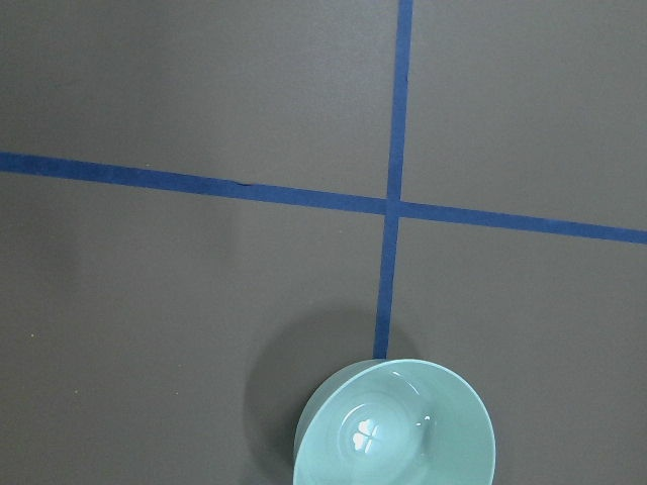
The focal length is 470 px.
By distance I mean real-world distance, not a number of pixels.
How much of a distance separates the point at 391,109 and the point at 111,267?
190 millimetres

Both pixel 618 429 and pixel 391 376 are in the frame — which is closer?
pixel 391 376

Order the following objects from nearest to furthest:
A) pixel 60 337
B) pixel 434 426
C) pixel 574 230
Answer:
pixel 60 337 → pixel 434 426 → pixel 574 230

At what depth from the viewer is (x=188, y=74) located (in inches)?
10.33

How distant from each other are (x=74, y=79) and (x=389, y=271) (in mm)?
209

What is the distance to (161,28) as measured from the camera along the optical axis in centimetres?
25.8

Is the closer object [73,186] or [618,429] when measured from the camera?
[73,186]

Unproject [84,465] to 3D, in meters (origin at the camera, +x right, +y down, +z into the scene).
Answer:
(-0.129, 0.119, 0.252)

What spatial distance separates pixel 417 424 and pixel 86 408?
19.5cm

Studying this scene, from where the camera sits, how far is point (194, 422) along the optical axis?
26.7 centimetres

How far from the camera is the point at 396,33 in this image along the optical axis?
0.30m

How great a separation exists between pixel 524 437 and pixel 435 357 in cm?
9.4

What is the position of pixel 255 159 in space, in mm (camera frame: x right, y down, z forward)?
(-40, -50, 274)

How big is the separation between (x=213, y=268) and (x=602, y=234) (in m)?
0.28

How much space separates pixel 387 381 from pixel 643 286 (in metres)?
0.22

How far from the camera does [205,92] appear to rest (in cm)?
26.5

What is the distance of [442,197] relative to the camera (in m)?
0.31

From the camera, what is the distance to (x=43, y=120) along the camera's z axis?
9.57 inches

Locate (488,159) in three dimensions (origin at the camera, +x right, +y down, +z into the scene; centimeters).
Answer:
(11.2, -5.8, 31.7)

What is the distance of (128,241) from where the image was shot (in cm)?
25.6

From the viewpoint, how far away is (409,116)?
0.985 feet

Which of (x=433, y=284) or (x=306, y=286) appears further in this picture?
(x=433, y=284)

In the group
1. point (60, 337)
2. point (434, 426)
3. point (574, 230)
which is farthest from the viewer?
point (574, 230)
